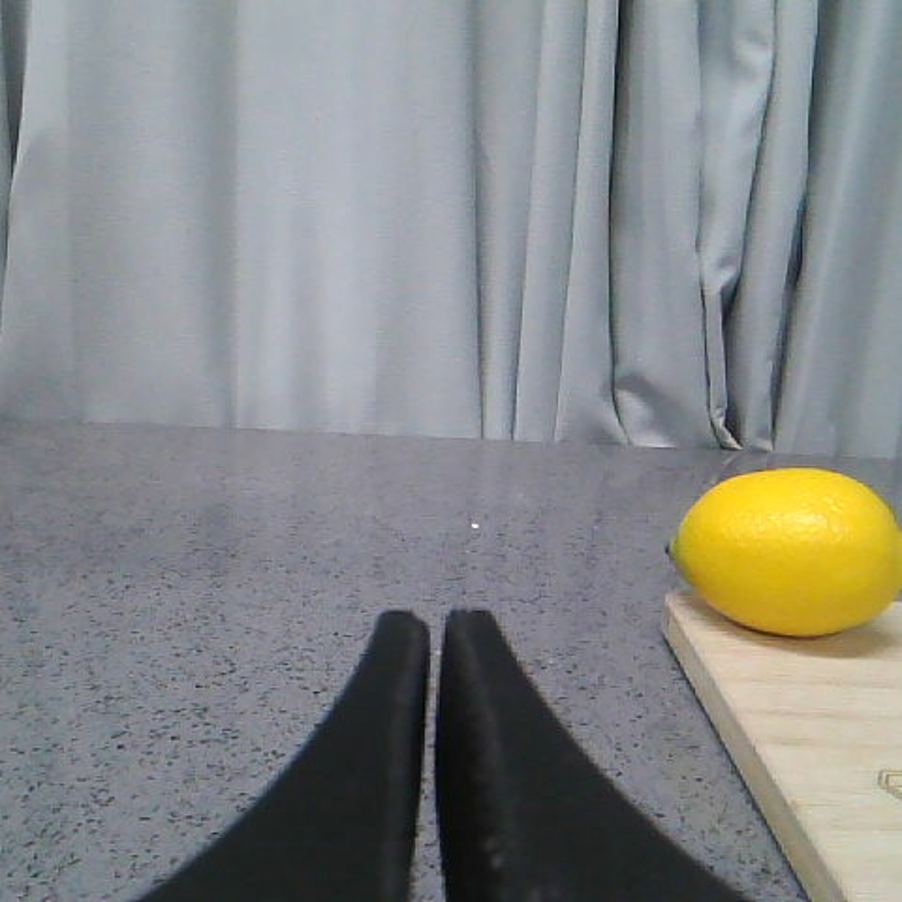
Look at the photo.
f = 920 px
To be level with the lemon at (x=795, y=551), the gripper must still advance 21.0 centimetres.
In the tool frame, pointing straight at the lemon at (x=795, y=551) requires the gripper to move down.
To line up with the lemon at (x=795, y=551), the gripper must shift right.
